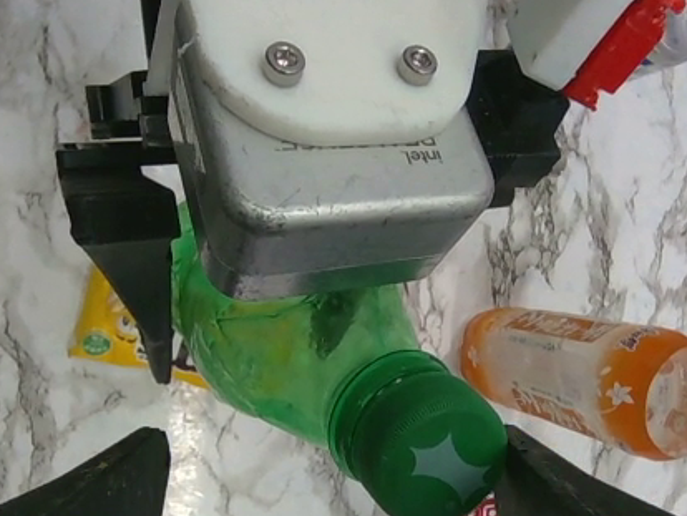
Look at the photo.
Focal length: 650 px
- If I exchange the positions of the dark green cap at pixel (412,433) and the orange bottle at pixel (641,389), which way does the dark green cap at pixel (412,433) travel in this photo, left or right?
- right
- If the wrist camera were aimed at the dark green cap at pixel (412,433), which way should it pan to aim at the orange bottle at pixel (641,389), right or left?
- right
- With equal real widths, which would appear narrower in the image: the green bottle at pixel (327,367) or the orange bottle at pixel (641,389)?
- the orange bottle
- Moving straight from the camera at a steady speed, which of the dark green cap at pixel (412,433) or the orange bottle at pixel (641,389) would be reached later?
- the orange bottle
